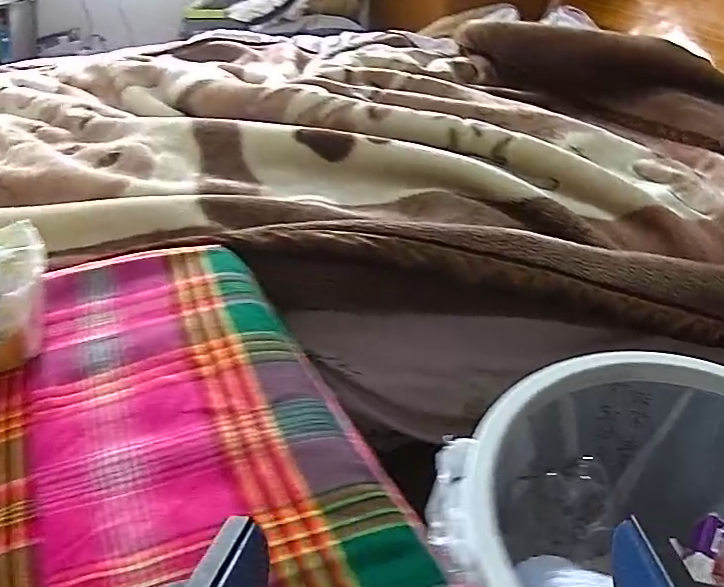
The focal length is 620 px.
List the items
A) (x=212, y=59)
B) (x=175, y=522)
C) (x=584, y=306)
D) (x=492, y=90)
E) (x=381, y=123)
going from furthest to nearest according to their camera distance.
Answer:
(x=212, y=59) > (x=492, y=90) > (x=381, y=123) > (x=584, y=306) > (x=175, y=522)

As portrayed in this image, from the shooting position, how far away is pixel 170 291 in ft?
1.288

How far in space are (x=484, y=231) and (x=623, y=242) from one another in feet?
0.722

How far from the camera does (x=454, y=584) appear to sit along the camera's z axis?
0.221m

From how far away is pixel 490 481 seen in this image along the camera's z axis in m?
0.261

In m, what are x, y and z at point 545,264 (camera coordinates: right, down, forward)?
(0.167, -0.028, 0.550)

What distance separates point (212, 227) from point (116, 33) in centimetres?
220.9

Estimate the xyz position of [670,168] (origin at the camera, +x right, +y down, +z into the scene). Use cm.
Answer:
(44.2, -19.4, 81.2)

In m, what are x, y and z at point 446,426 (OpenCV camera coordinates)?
(0.075, 0.120, 0.544)

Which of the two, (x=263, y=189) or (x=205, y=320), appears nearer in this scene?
(x=205, y=320)

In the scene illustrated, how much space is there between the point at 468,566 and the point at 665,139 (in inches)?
36.66

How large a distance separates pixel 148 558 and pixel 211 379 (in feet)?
0.370

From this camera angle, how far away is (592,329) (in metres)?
0.578

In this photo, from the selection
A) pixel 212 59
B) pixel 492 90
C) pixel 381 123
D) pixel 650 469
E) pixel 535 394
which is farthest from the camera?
pixel 212 59

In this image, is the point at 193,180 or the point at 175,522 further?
the point at 193,180

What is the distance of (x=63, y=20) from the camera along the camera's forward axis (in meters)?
2.178

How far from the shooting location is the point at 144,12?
2298mm

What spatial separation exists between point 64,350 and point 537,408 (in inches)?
10.83

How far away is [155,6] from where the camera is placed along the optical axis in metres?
2.302

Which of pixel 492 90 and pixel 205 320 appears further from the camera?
pixel 492 90

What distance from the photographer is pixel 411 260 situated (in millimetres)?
510

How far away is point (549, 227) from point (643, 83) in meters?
0.583

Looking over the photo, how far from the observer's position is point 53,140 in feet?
2.834
